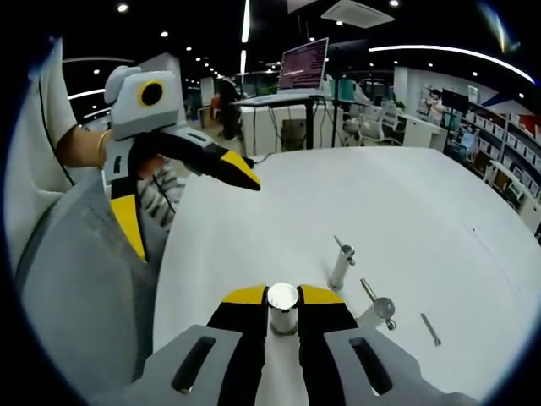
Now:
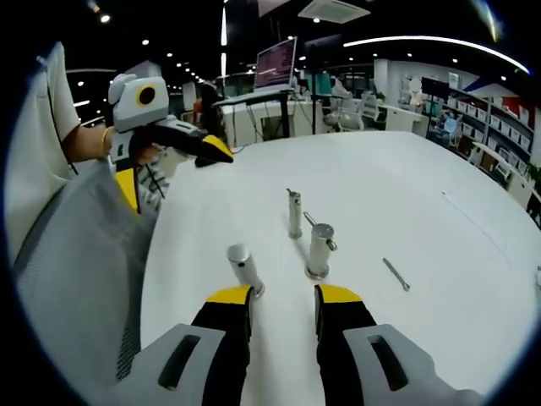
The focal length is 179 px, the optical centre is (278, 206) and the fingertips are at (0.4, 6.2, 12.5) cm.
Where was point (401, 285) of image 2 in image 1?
[434, 341]
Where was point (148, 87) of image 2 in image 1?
[153, 83]
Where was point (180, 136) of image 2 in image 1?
[192, 149]
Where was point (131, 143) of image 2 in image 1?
[131, 155]
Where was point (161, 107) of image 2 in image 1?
[170, 110]
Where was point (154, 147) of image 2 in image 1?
[160, 158]
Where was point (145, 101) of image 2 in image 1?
[150, 101]
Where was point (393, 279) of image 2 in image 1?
[428, 335]
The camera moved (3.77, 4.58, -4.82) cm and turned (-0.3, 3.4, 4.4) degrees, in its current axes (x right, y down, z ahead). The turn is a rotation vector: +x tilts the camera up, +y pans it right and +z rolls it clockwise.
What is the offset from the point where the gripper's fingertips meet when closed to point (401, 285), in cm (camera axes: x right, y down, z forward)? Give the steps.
Same point in image 1: (434, 341)
Lens distortion: too large to triangulate
Depth ≈ 15.4 cm
Right of the camera ≈ 14.0 cm
Down from the camera ≈ 8.9 cm
From the fingertips = (right, down, depth) - fingertips = (14.0, 8.9, 15.4) - (0.4, 6.2, 12.5) = (13.6, 2.7, 2.9) cm
Between the fingers? no
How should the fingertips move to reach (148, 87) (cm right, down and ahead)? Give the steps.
Same point in image 1: (153, 83)
Lens distortion: too large to triangulate
Depth ≈ 13.3 cm
Right of the camera ≈ -15.5 cm
Down from the camera ≈ -14.2 cm
From the fingertips = (right, down, depth) - fingertips = (-15.5, -14.2, 13.3) - (0.4, 6.2, 12.5) = (-15.9, -20.4, 0.8) cm
Between the fingers? no
